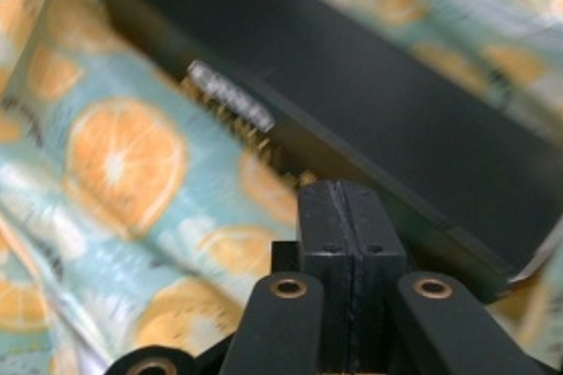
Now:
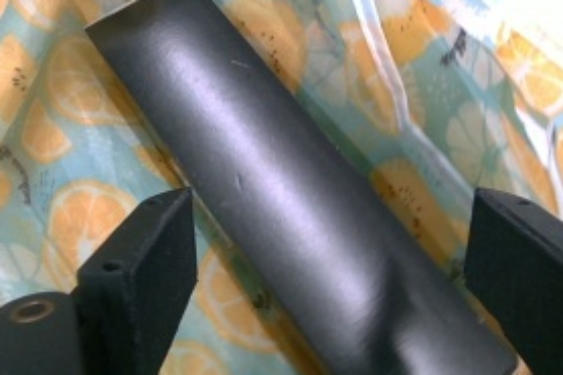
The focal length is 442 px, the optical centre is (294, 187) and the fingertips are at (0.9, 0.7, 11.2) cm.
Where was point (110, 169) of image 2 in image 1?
[129, 86]
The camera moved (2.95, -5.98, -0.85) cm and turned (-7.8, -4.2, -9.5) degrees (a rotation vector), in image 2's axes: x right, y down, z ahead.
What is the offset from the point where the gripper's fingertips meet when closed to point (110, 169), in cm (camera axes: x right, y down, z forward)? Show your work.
Match in image 1: (129, 86)
Lens distortion: small
Without the rotation = (129, 86) rotated by (7.8, 4.2, 9.5) degrees = (183, -1)
Parallax in y = -1 - 169 = -170 px
Pixels from centre = -1 - 187 = -188 px
Depth = (focal length · move down - pixels from centre · move ahead) / parallax = (442 · (-5.98) - (-188) · (-0.85)) / (-170) = (-2643.16 - 159.8) / (-170) = -2802.96 / (-170) = 16.5 cm
Right of the camera = (x - centre x) · depth / focal length = (110 - 294) · 16.5 / 442 = -6.9 cm
Down from the camera = (y - centre y) · depth / focal length = (169 - 187) · 16.5 / 442 = -0.7 cm
Offset = (right, down, depth) - fingertips = (-6.9, -0.7, 16.5) - (0.9, 0.7, 11.2) = (-7.8, -1.4, 5.3) cm
Between the fingers? no
